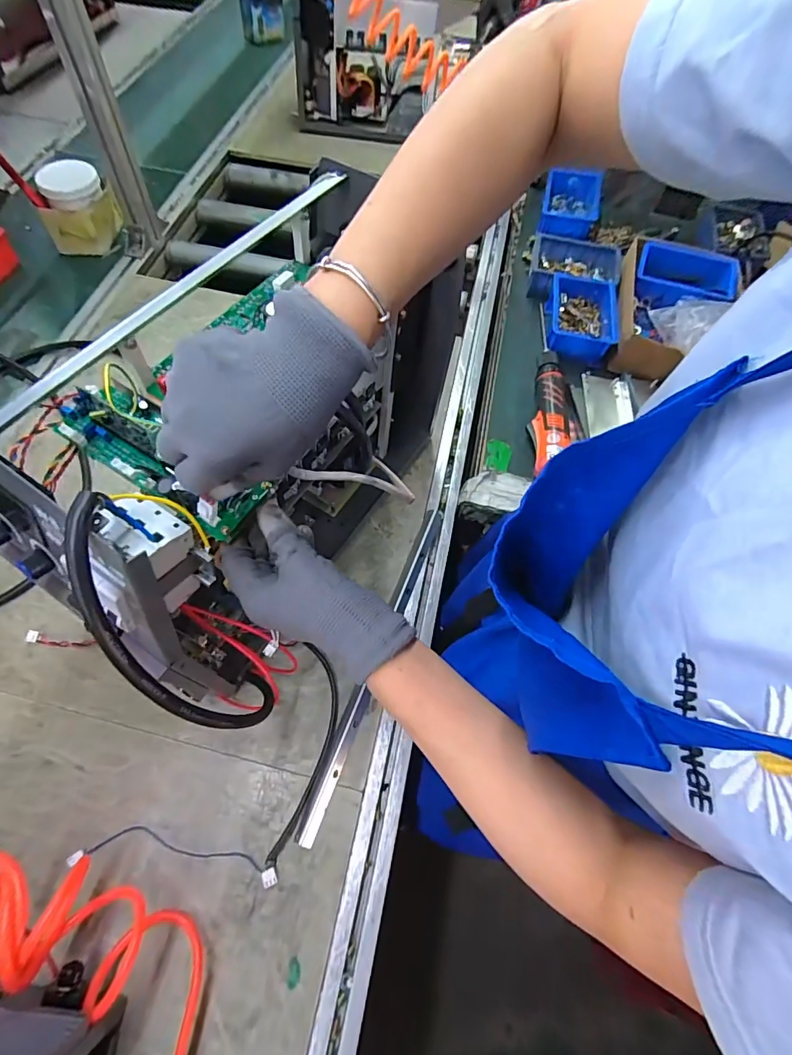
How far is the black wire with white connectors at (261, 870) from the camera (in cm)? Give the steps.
Opposite edges: (70, 855), (278, 879)
Physical size ≈ 20.3 cm
Apparent size = √((278 − 70)² + (879 − 855)²) = 209 px
Focal length ≈ 470 px
Depth = focal length × physical size / apparent size = 470 × 20.3 / 209 = 45.7 cm
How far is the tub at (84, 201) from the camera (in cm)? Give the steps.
Opposite edges: (76, 159), (76, 257)
Physical size ≈ 17.7 cm
Apparent size = 257 − 159 = 98 px
Depth = focal length × physical size / apparent size = 470 × 17.7 / 98 = 84.9 cm
